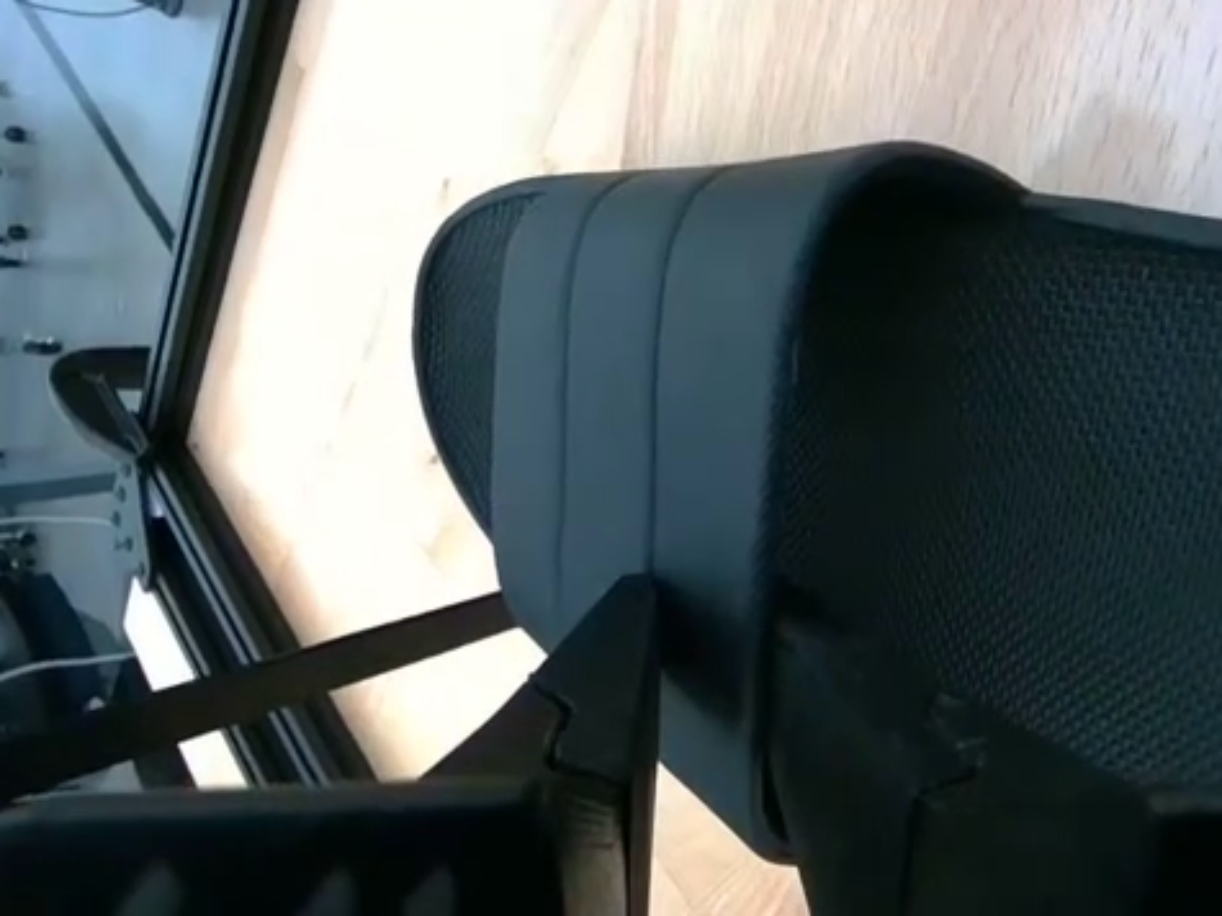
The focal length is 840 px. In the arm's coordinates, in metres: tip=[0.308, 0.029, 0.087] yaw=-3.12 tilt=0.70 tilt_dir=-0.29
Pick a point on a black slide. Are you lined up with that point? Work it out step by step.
Black slide: pixel (999, 438)
Spot straight below the gripper: (846, 543)
Error right in the picture ≈ 0.022 m
Error up in the picture ≈ 0.020 m
Picture right, in the arm's axes = (cos(yaw), sin(yaw)) = (cos(-3.12), sin(-3.12)) = (-1.000, -0.022)
Picture up, in the arm's axes = (-sin(yaw), cos(yaw)) = (0.022, -1.000)
Move = error right × picture right + error up × picture up = 0.022 × (-1.000, -0.022) + 0.020 × (0.022, -1.000) = (-0.022, -0.020) m
Goal = tip + move = (0.308, 0.029) + (-0.022, -0.020) = (0.286, 0.009) m
Length of the move = √((-0.022)² + (-0.020)²) = 0.030 m
Lined up (within 0.02 m)? 0.030 ≥ 0.02, so no
